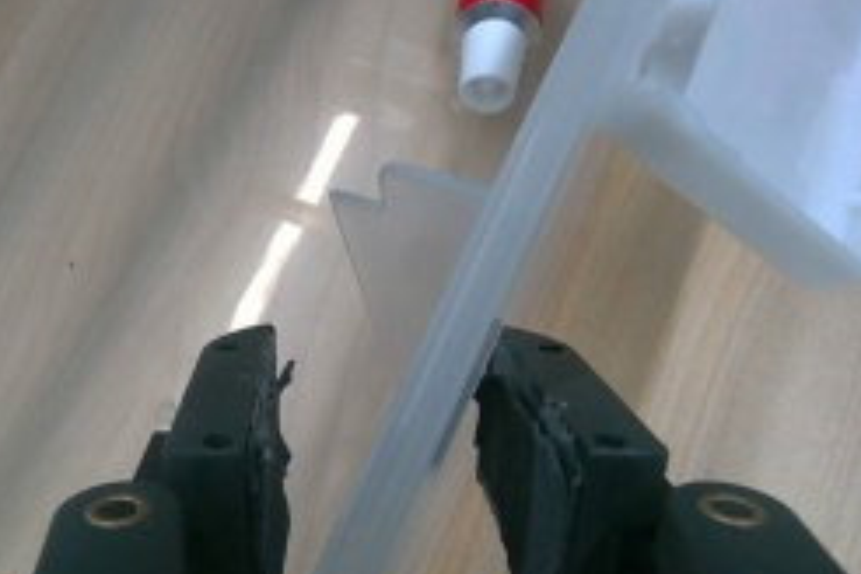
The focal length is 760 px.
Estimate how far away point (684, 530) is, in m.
0.070
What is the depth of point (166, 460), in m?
0.078
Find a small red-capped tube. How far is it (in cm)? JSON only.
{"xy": [491, 47], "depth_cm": 17.4}
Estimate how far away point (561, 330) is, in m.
0.170
